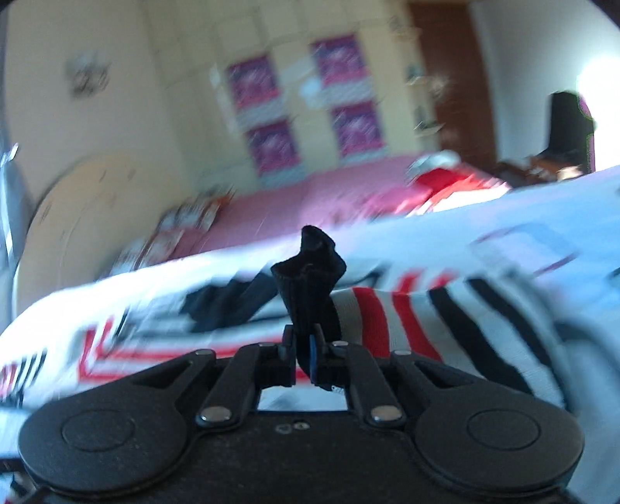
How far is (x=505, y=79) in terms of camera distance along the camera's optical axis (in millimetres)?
2055

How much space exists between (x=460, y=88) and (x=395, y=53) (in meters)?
1.054

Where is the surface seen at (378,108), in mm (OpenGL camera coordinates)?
(678, 1419, -2258)

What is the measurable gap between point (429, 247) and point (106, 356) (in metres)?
0.486

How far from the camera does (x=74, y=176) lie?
111.5cm

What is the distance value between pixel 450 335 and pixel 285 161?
2.540 meters

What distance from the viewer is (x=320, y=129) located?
2382mm

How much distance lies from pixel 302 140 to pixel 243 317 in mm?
2416

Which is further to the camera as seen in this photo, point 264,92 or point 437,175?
point 264,92

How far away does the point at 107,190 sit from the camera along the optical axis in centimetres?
137.5

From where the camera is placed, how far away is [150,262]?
1.160m

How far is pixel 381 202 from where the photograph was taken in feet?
3.954

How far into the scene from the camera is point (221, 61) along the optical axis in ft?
6.676

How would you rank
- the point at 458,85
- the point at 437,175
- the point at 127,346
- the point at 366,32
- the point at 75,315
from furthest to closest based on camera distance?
1. the point at 458,85
2. the point at 366,32
3. the point at 437,175
4. the point at 75,315
5. the point at 127,346

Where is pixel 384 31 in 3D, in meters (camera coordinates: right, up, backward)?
(0.716, 2.073, -1.853)

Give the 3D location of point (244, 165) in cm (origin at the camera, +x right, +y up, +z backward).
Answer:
(-55.6, 93.9, -255.3)

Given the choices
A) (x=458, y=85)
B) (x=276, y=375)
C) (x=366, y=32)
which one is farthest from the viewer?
(x=458, y=85)

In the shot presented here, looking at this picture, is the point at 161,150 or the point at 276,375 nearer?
the point at 276,375

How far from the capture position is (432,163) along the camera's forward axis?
1.408 m

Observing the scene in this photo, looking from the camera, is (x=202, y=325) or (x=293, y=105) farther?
(x=293, y=105)

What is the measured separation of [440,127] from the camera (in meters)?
2.672

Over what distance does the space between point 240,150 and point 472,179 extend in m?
2.030

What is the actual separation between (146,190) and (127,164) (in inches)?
9.64
